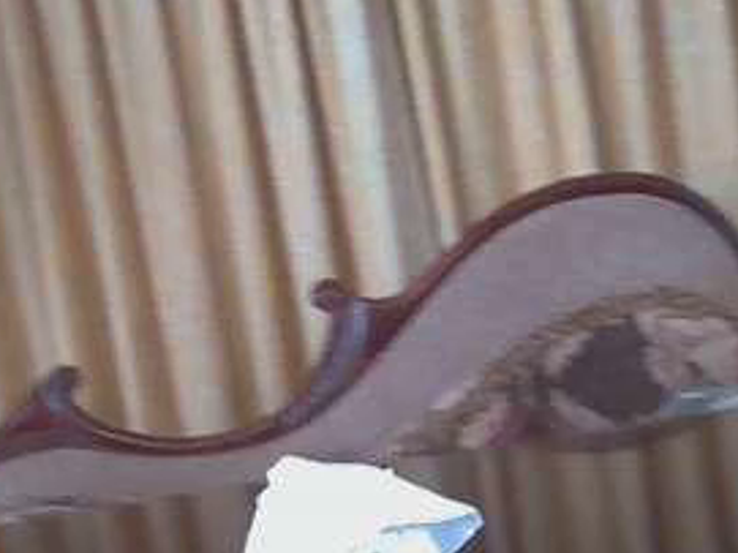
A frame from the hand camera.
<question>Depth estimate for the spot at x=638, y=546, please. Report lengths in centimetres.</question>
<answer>55.9 centimetres</answer>
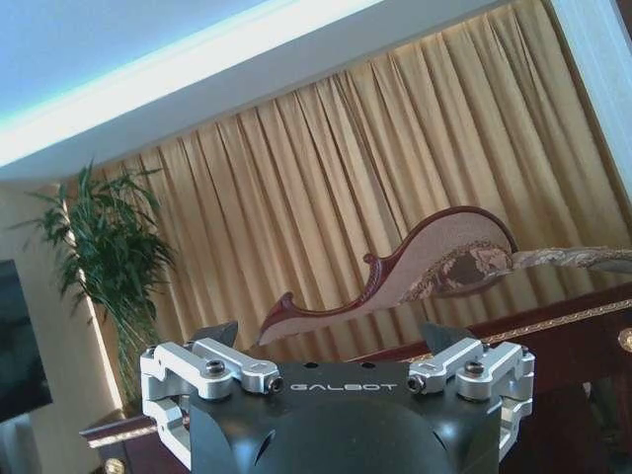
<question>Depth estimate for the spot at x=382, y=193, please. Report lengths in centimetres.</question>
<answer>286.9 centimetres</answer>
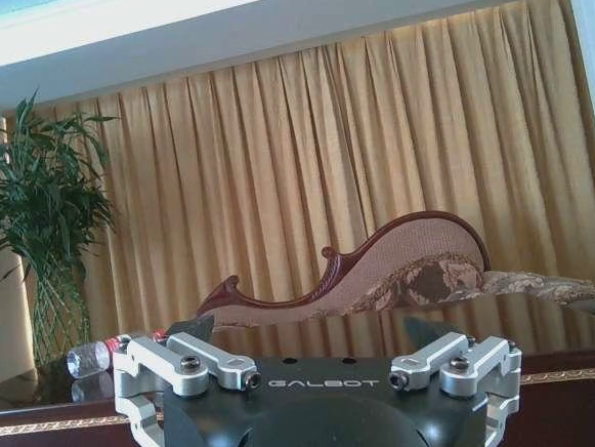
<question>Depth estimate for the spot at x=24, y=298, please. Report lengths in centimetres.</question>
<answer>298.2 centimetres</answer>
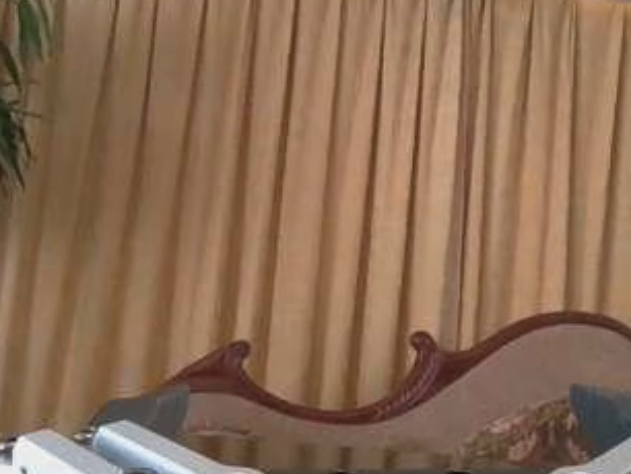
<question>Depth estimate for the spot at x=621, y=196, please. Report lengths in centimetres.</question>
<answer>317.8 centimetres</answer>
